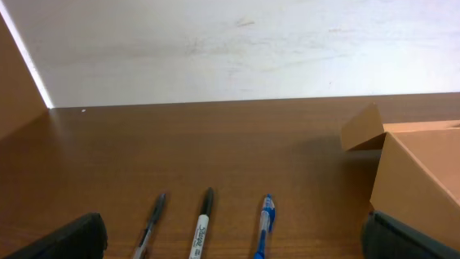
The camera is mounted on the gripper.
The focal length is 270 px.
Question: From the jaws, how far left or right is the box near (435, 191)? Report lengths in cm. Number only. Positive means right.
Answer: +15.4

Question: From the TCP, which is closer: the blue pen or the white marker?
Answer: white marker

Question: How far in front of the end effector tip, along its axis, is the box? Report lengths in cm. Number only.
Answer: 9.2

